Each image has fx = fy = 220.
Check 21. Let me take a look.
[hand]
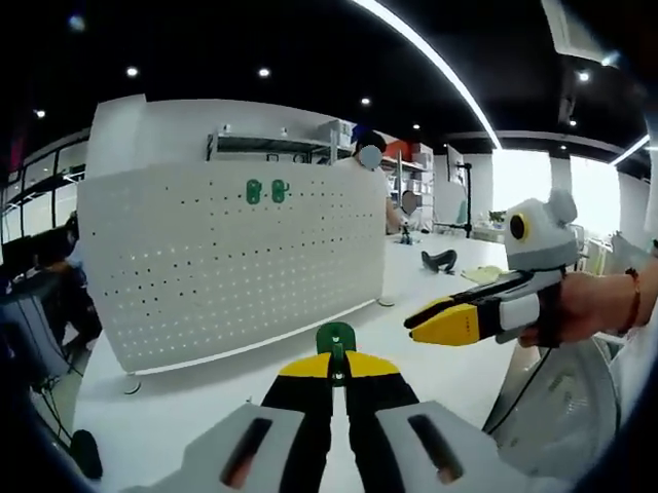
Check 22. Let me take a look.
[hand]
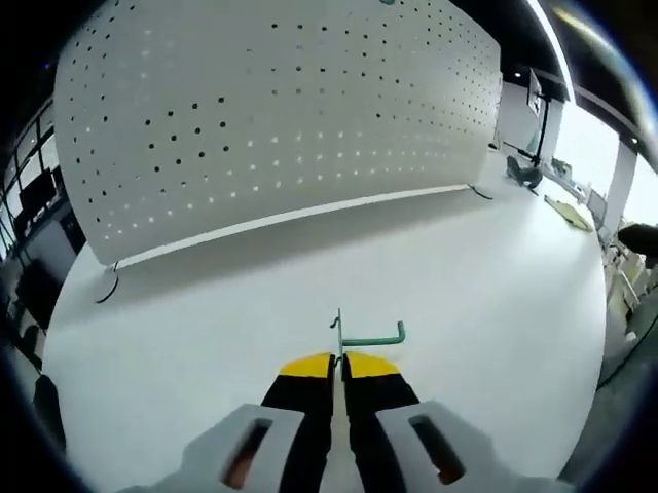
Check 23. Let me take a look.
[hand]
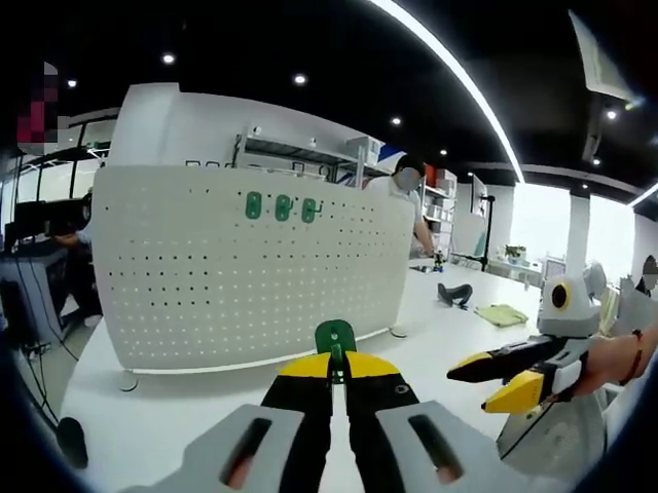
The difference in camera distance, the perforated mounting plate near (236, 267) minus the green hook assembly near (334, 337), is 7.9 inches.
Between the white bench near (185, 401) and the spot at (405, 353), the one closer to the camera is the white bench near (185, 401).
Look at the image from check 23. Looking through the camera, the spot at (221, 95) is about 78.0 inches away.
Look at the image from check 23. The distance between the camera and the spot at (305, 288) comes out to 16.4 inches.
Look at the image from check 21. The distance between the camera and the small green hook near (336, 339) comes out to 5.2 inches.
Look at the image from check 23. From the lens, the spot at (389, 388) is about 2.6 inches away.
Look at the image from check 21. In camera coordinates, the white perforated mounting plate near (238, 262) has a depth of 14.4 inches.
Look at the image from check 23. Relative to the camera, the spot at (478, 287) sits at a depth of 44.4 inches.
